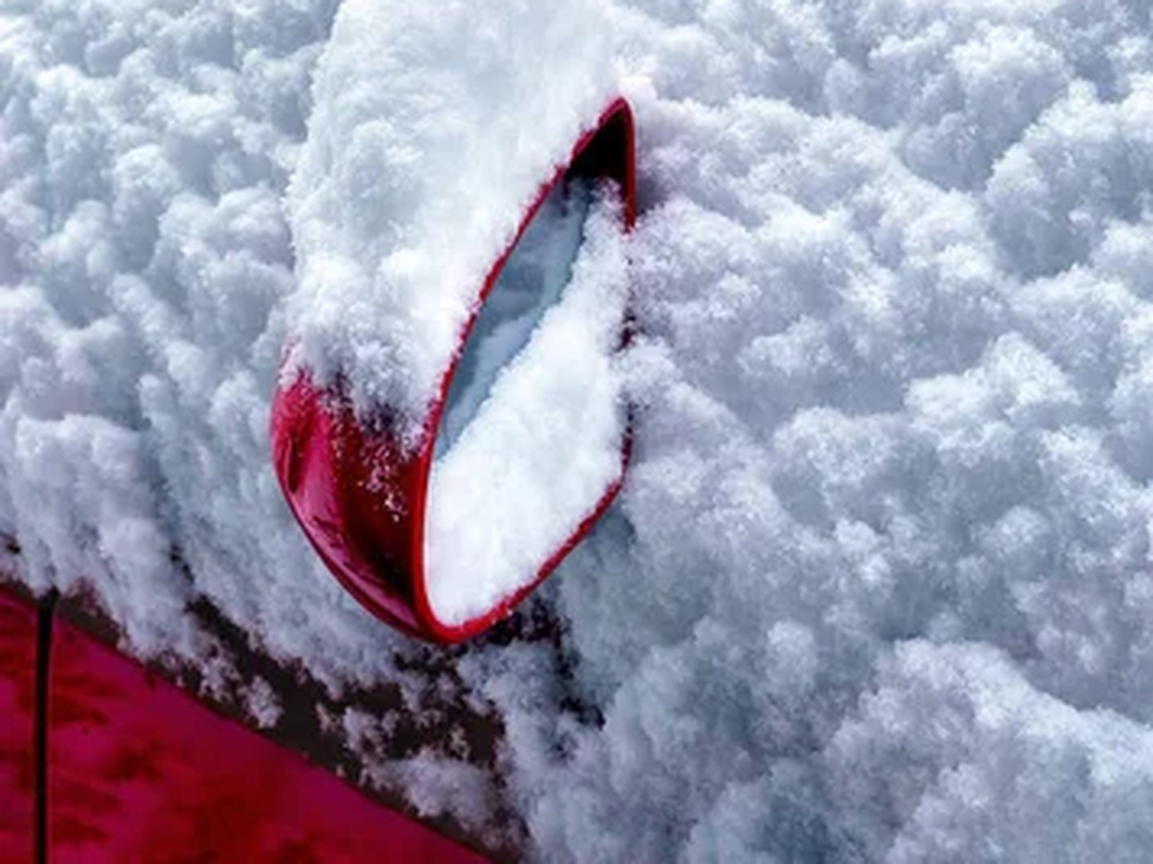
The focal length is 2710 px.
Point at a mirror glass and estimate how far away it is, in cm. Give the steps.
Position in the image: (529, 409)
Endpoints: (468, 619), (597, 182)
Size in the image = sqrt((597 - 468)^2 + (619 - 182)^2) = 456 px
Actual size: about 16.3 cm
Distance from the camera = focal length * actual size / size in the image = 2710 * 16.3 / 456 = 96.9 cm
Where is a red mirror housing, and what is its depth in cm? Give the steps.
Position in the image: (399, 461)
Endpoints: (341, 577), (626, 105)
Size in the image = sqrt((626 - 341)^2 + (577 - 105)^2) = 551 px
Actual size: about 18.1 cm
Distance from the camera = focal length * actual size / size in the image = 2710 * 18.1 / 551 = 89.0 cm
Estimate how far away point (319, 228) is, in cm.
92.3
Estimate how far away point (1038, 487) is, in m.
0.952
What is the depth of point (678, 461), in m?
0.993
